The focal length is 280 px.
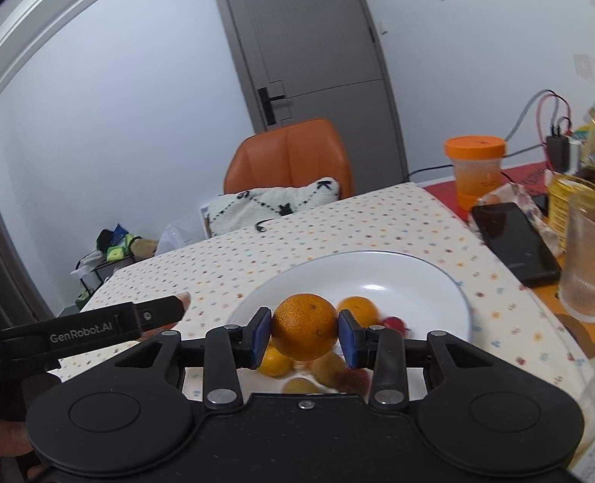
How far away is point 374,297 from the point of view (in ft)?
0.87

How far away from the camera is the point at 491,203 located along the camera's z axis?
0.33 meters

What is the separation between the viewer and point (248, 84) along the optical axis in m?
1.49

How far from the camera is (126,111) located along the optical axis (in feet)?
4.83

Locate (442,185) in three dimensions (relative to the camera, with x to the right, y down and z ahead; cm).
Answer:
(28.2, -11.1, 49.9)

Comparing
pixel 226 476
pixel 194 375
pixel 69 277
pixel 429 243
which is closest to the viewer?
pixel 226 476

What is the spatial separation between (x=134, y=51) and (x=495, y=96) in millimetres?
1956

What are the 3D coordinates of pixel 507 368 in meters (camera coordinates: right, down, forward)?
(0.056, 0.034, 0.056)

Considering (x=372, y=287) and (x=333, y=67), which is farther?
(x=333, y=67)

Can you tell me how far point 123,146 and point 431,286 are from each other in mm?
1964

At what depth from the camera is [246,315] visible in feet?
0.87

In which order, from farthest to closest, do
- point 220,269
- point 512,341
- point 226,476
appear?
point 220,269
point 512,341
point 226,476

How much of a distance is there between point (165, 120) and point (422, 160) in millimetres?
1566

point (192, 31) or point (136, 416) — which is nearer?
point (136, 416)

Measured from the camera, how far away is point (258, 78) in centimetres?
147.4

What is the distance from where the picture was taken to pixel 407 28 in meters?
1.01

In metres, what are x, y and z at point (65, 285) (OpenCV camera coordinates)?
(-2.144, 0.389, 1.964)

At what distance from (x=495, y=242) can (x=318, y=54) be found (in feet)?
5.26

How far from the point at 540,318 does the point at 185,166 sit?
1840mm

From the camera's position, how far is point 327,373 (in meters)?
0.18

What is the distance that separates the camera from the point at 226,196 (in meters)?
0.96

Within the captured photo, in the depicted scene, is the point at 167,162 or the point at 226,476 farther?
the point at 167,162

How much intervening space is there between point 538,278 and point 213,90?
175.9 cm
